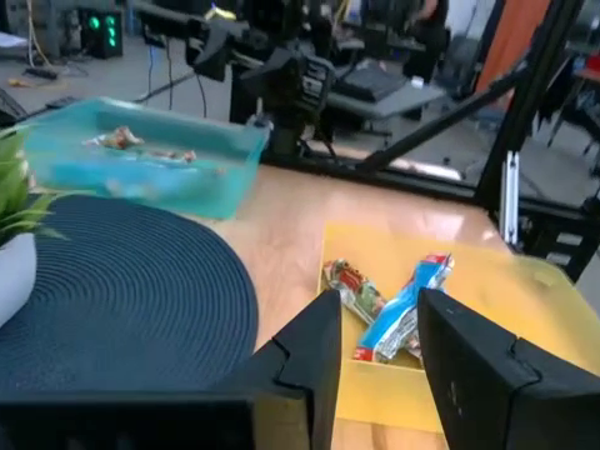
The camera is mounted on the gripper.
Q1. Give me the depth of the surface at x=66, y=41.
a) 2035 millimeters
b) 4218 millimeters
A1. b

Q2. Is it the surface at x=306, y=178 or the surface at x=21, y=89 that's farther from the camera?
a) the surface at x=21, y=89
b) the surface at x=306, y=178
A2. a

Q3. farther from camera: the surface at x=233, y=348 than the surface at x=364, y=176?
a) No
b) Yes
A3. a

